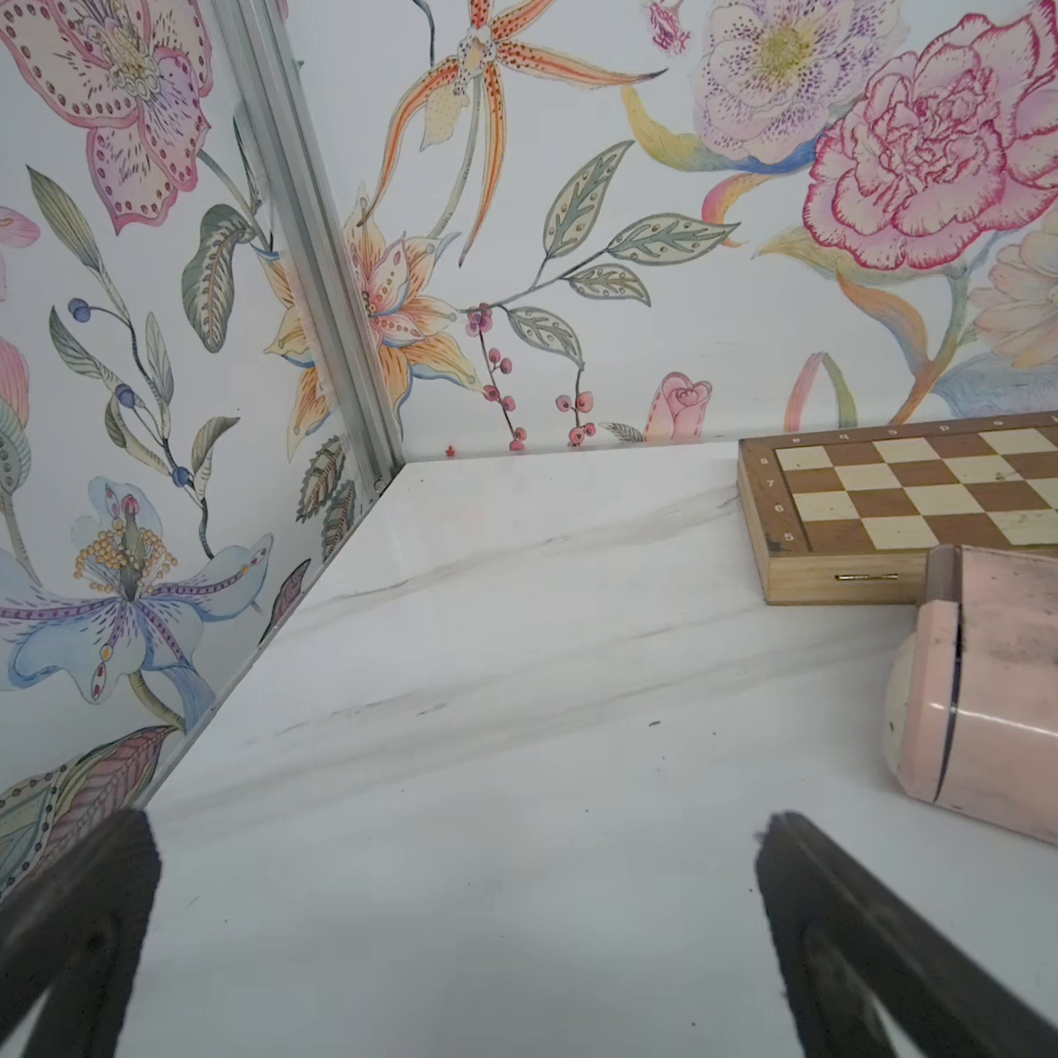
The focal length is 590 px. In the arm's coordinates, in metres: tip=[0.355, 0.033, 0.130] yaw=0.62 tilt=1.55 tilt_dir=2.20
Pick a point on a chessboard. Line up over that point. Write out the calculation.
Chessboard: pixel (1011, 487)
Spot straight below the gripper: below the picture
Offset right in the picture ≈ 0.248 m
Offset up in the picture ≈ 0.199 m
Picture right, in the arm's axes = (cos(yaw), sin(yaw)) = (cos(0.62), sin(0.62)) = (0.814, 0.581)
Picture up, in the arm's axes = (-sin(yaw), cos(yaw)) = (-0.581, 0.814)
Move = offset right × picture right + offset up × picture up = 0.248 × (0.814, 0.581) + 0.199 × (-0.581, 0.814) = (0.086, 0.306) m
Goal = tip + move = (0.355, 0.033) + (0.086, 0.306) = (0.441, 0.339) m
Distance to move = √(0.086² + 0.306²) = 0.318 m
Lined up before moving (within 0.02 m)? 0.318 ≥ 0.02, so no
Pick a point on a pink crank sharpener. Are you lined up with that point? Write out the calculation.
Pink crank sharpener: pixel (1040, 696)
Spot straight below the gripper: below the picture
Offset right in the picture ≈ 0.157 m
Offset up in the picture ≈ 0.071 m
Picture right, in the arm's axes = (cos(yaw), sin(yaw)) = (cos(0.62), sin(0.62)) = (0.814, 0.581)
Picture up, in the arm's axes = (-sin(yaw), cos(yaw)) = (-0.581, 0.814)
Move = offset right × picture right + offset up × picture up = 0.157 × (0.814, 0.581) + 0.071 × (-0.581, 0.814) = (0.087, 0.149) m
Goal = tip + move = (0.355, 0.033) + (0.087, 0.149) = (0.442, 0.182) m
Distance to move = √(0.087² + 0.149²) = 0.173 m
Lined up (within 0.02 m)? 0.173 ≥ 0.02, so no
